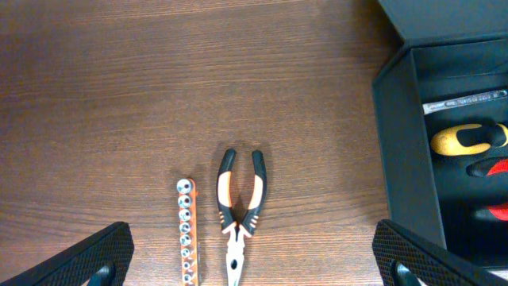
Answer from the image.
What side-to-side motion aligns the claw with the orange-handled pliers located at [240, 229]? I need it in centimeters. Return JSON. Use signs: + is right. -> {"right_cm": -1.3}
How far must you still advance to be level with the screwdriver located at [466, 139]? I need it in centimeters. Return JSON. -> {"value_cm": 15.5}
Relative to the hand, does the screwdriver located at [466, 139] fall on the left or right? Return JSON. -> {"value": "right"}
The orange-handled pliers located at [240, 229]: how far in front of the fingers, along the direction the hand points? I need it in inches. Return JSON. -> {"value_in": 5.2}
